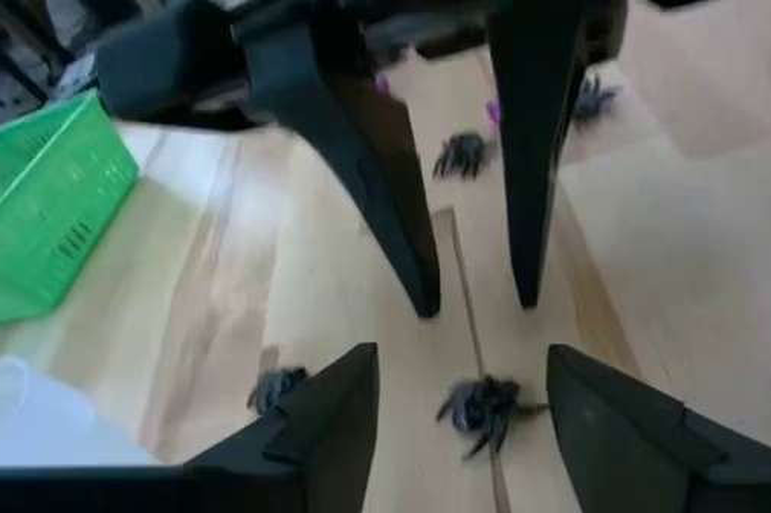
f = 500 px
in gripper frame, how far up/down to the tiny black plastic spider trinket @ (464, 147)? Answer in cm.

3.5 centimeters up

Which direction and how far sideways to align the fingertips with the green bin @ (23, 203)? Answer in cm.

22.3 centimeters left

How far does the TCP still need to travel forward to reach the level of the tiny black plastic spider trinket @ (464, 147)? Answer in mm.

136 millimeters

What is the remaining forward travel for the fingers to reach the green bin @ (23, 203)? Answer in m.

0.163 meters

